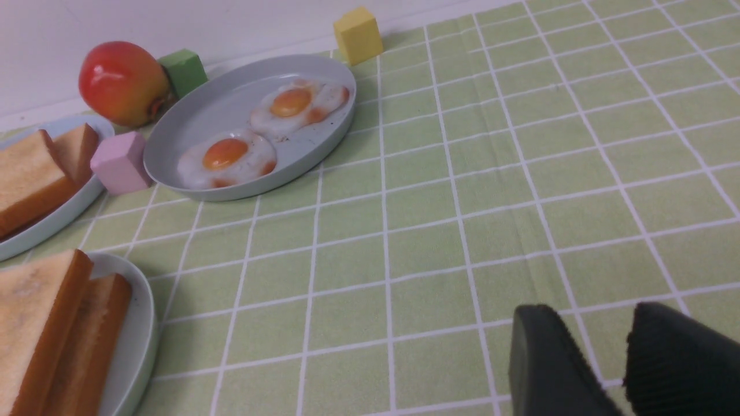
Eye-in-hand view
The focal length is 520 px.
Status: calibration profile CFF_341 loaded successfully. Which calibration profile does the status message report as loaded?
Calibration profile CFF_341.

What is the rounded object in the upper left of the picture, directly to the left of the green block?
It is a red and yellow fruit that resembles a mango or an apple.

Guess how far the plate seen at 138,340 is from the lens.
Somewhere near 32.3 cm.

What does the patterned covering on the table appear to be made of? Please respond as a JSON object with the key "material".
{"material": "fabric"}

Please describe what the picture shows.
The picture shows a table with a green and white checked covering, on which there are two fried eggs on a grey round dish, slices of bread on plates, a red and yellow fruit and several small coloured blocks, with dark gripper fingers at the lower right.

How far is point 396,184 to the plate seen at 138,340?
Roughly 19.3 cm in a straight line.

which of point 41,111 and point 396,184 does the camera see from farther away
Point 41,111 is further away.

